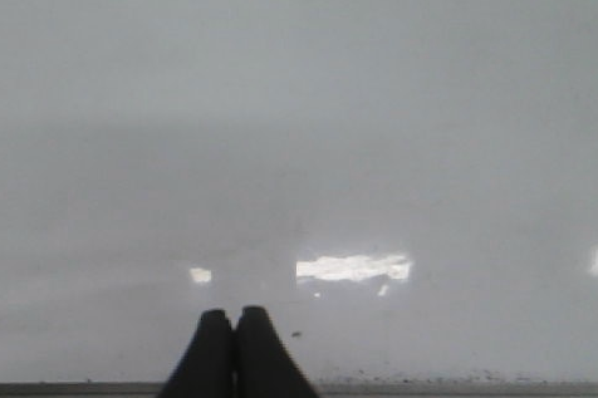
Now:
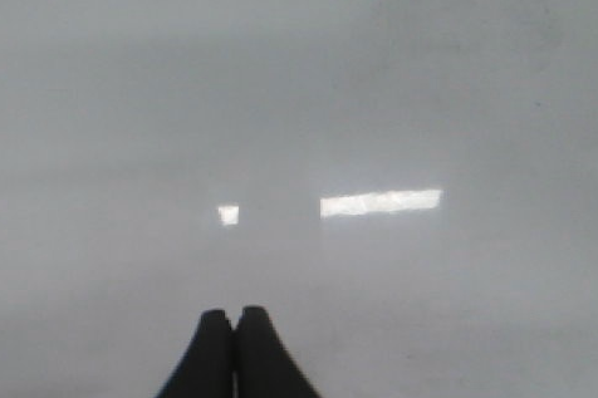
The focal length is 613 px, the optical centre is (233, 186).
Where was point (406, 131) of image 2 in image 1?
[382, 17]
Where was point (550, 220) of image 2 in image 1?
[525, 113]
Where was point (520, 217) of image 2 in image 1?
[495, 110]
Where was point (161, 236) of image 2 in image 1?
[124, 113]
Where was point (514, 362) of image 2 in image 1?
[486, 261]
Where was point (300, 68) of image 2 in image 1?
out of view
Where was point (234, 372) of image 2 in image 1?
on the gripper
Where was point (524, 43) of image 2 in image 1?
out of view
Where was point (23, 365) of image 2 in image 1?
out of view
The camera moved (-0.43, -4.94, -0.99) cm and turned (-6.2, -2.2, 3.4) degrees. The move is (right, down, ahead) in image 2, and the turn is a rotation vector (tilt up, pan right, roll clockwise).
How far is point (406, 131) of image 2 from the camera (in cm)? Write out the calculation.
Same point in image 1: (382, 17)
Lens distortion: small
Corrected for the turn = (382, 17) rotated by (6.2, 2.2, -3.4) degrees = (401, -69)
Disparity in y = -69 - 131 = -200 px
Pixels from centre = -69 - 186 = -255 px
Depth = (focal length * move down - pixels from centre * move ahead) / disparity = (613 * (-4.94) - (-255) * (-0.99)) / (-200) = (-3028.22 - 252.45) / (-200) = -3280.67 / (-200) = 16.4 cm
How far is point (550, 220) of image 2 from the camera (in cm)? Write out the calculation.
Same point in image 1: (525, 113)
Lens distortion: small
Corrected for the turn = (525, 113) rotated by (6.2, 2.2, -3.4) degrees = (554, 24)
Disparity in y = 24 - 220 = -196 px
Pixels from centre = 24 - 186 = -162 px
Depth = (focal length * move down - pixels from centre * move ahead) / disparity = (613 * (-4.94) - (-162) * (-0.99)) / (-196) = (-3028.22 - 160.38) / (-196) = -3188.6 / (-196) = 16.3 cm
